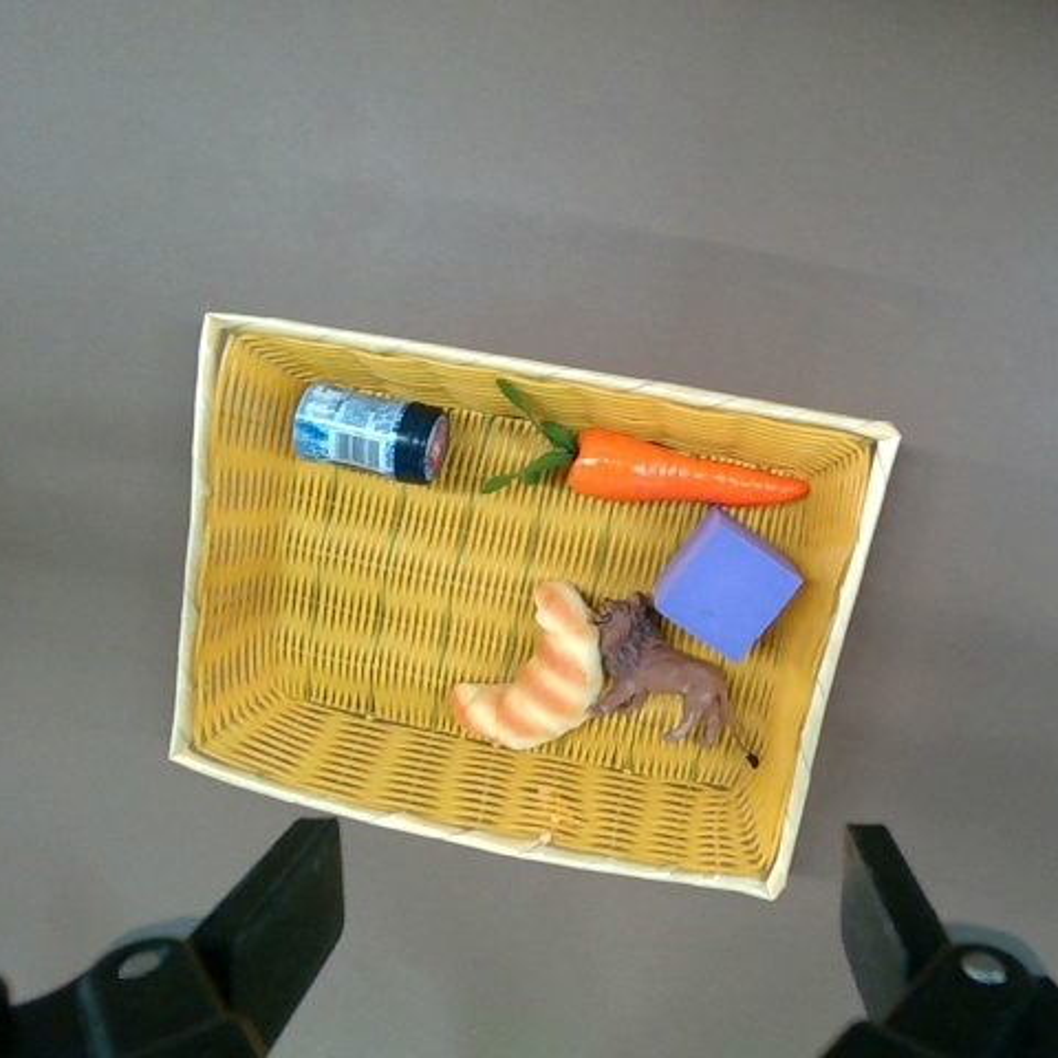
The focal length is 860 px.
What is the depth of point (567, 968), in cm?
60.2
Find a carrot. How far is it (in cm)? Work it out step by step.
Location: (611, 463)
Opposite edges: (551, 444), (808, 485)
Size in the image = sqrt((808 - 551)^2 + (485 - 444)^2) = 260 px
Physical size: about 15.8 cm
Distance = focal length * physical size / size in the image = 860 * 15.8 / 260 = 52.3 cm
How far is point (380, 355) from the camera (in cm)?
47.8
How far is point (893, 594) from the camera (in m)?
0.544
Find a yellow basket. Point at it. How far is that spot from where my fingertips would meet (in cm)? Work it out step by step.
Where the fingertips would meet: at (601, 843), depth: about 16.4 cm
Yellow basket: at (351, 594), depth: about 56.1 cm
Forward = object depth - fingertip depth = 56.1 - 16.4 = 39.7 cm
Right of the fingertips: about -19.1 cm
Down from the fingertips: about -1.9 cm
Total distance = sqrt(forward^2 + right^2 + down^2) = sqrt(39.7^2 + (-19.1)^2 + (-1.9)^2) = 44.1 cm
